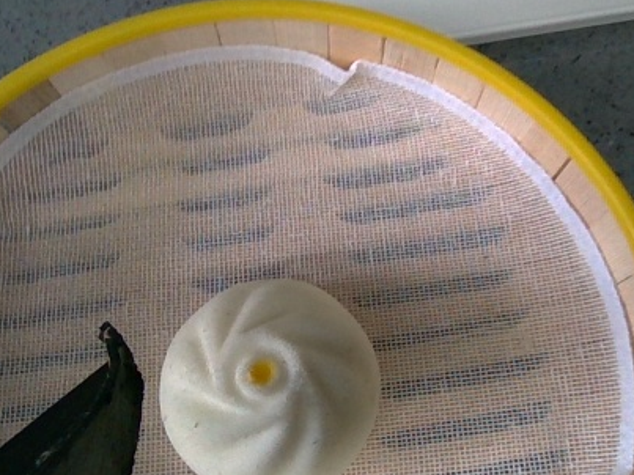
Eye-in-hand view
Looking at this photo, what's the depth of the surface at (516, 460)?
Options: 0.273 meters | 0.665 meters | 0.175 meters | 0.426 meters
0.175 meters
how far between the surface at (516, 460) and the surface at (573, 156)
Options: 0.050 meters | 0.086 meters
0.086 meters
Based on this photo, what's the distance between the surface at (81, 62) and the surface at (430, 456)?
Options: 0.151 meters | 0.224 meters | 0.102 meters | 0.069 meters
0.151 meters
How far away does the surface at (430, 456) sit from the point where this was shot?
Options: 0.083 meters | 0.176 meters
0.176 meters
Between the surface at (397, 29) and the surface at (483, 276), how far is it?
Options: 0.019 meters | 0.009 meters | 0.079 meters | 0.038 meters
0.079 meters
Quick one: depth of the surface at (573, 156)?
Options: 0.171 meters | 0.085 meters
0.171 meters
